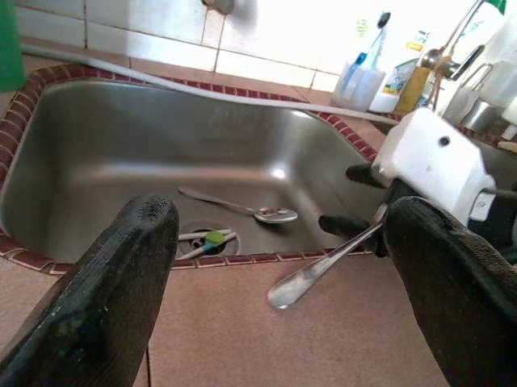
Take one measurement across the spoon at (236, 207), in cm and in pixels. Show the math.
Real size ≈ 15.9 cm
Opposite edges: (193, 198), (295, 220)
Apparent size = √((295 − 193)² + (220 − 198)²) = 104 px
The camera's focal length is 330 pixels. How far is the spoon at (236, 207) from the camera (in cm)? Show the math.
Depth = focal length × real size / apparent size = 330 × 15.9 / 104 = 50.5 cm
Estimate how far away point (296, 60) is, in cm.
56.9
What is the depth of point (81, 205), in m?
0.40
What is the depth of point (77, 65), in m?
0.39
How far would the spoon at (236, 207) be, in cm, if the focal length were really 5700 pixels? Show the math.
Depth = focal length × real size / apparent size = 5700 × 15.9 / 104 = 871.4 cm
